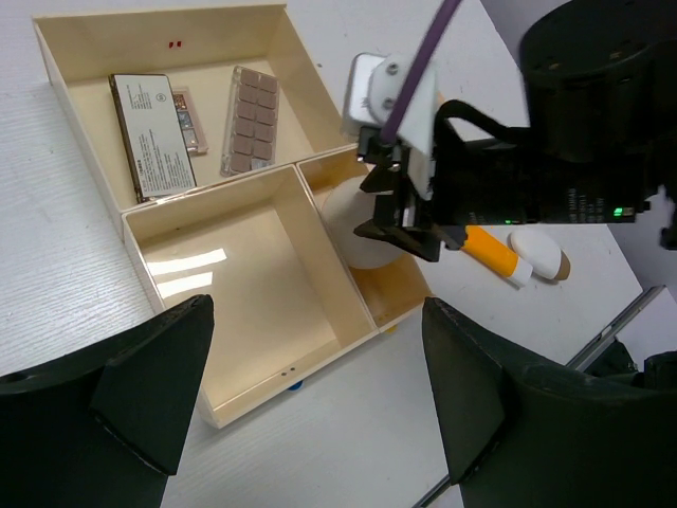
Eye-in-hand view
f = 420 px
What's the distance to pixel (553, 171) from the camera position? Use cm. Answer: 22.7 centimetres
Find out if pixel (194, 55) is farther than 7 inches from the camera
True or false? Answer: true
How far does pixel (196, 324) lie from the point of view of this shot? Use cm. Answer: 13.1 centimetres
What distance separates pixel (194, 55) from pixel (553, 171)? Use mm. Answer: 362 millimetres
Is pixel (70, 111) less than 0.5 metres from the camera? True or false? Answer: true
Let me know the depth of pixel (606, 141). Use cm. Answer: 19.0 centimetres
